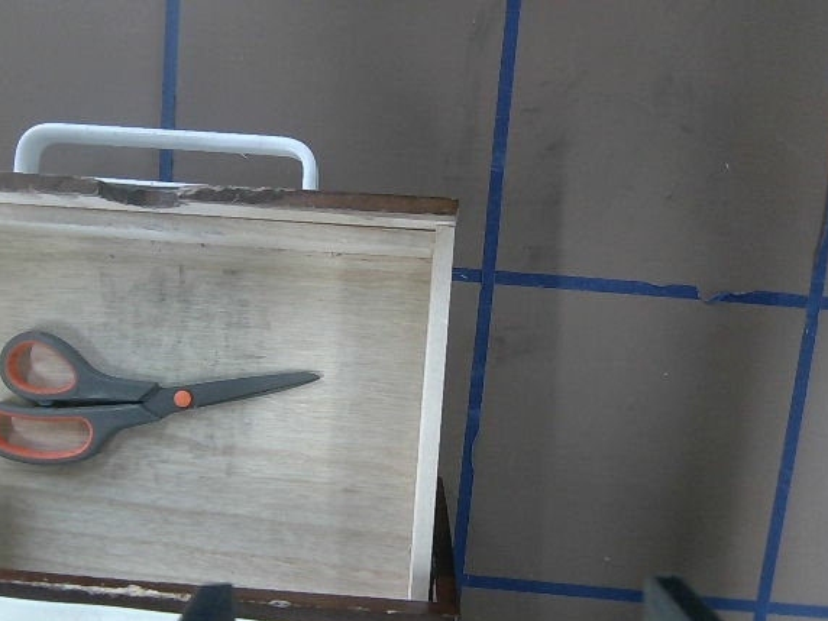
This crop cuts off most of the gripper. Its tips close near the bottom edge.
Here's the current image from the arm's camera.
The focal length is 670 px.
- Which way is the white bar handle, left or right of the gripper jaws?
- Left.
- If the gripper were to line up with the scissors, would it shift left or right?
- Left.
- From the fingertips, how far forward (along the gripper axis) is the scissors, in cm? Spell it out.
- Twenty-three centimetres.
